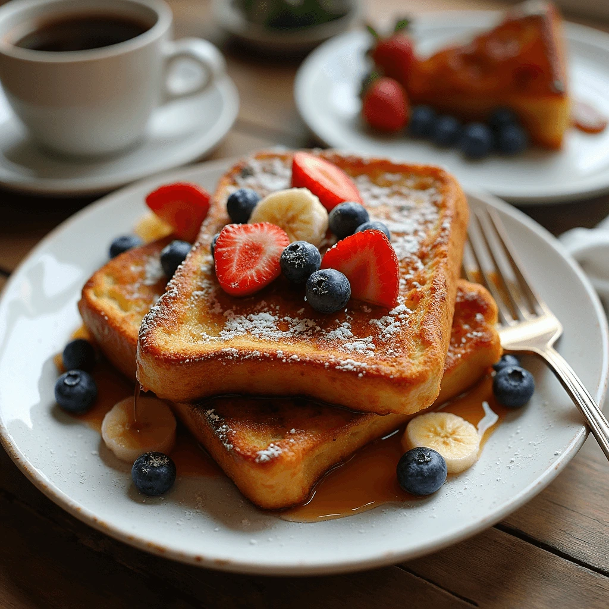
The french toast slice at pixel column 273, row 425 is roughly 4.6in across.
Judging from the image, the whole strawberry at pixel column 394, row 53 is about 1.3in long.
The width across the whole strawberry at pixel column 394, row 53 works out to 0.9in.
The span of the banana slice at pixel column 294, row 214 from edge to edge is 1.0in.
